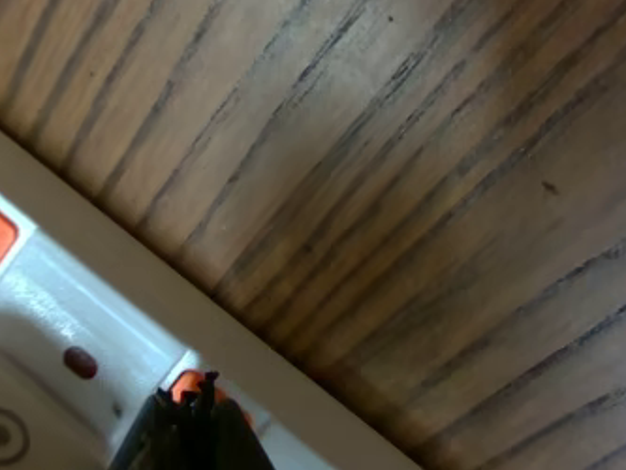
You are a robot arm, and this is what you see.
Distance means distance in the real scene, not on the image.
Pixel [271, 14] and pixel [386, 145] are 0.030 m apart.
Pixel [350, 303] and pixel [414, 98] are 0.040 m apart.
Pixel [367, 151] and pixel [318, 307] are 0.033 m apart.
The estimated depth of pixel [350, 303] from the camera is 0.121 m.
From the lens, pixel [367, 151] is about 0.110 m away.
